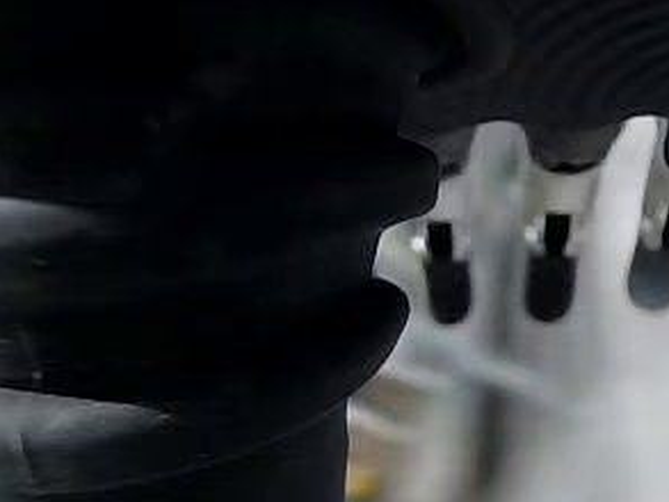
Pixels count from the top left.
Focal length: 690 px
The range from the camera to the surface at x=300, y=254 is 59 millimeters.
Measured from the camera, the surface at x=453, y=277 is 175 millimeters away.
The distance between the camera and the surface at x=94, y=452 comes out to 55 millimeters.
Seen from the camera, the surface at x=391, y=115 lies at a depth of 60 millimeters.
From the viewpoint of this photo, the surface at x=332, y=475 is 72 millimeters away.
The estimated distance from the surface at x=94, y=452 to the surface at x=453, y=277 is 130 millimeters.
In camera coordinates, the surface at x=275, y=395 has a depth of 59 millimeters.
